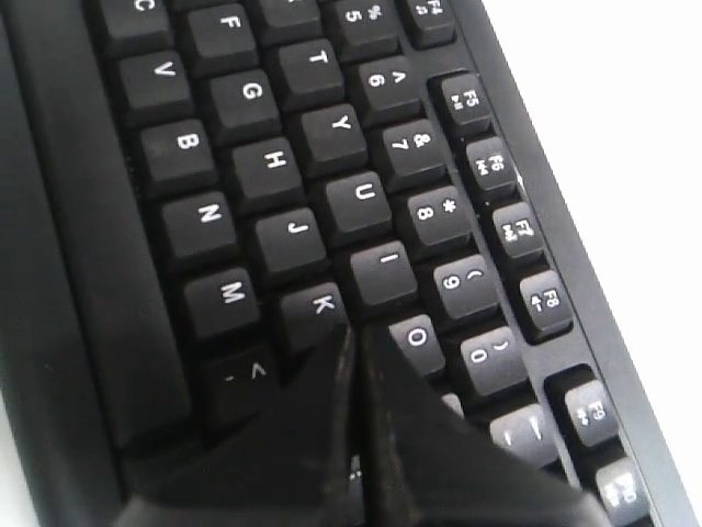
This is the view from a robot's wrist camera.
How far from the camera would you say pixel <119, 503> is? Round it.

0.11 metres.

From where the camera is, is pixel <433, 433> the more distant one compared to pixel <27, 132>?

No.

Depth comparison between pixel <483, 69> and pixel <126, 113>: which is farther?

Pixel <483, 69>.

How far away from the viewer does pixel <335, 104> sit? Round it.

0.14 metres.

